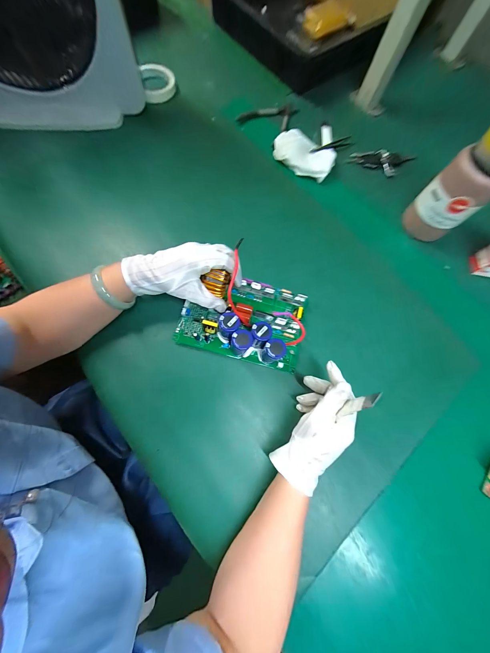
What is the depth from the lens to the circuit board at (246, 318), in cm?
36.4
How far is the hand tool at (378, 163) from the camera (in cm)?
52.2
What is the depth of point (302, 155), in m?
0.490
